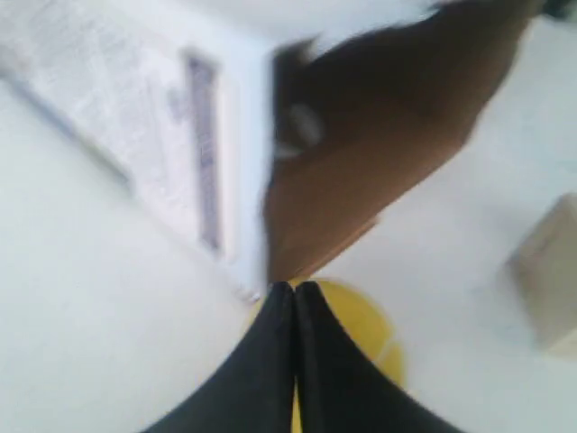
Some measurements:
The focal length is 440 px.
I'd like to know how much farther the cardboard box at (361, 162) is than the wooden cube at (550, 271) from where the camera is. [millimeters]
About 82 millimetres further away.
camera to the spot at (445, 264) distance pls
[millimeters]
I'd say 252 millimetres.
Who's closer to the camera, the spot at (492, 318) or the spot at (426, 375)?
The spot at (426, 375) is the nearer one.
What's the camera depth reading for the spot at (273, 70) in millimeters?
Maybe 113 millimetres.
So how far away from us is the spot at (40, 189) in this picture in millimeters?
Roughly 234 millimetres.
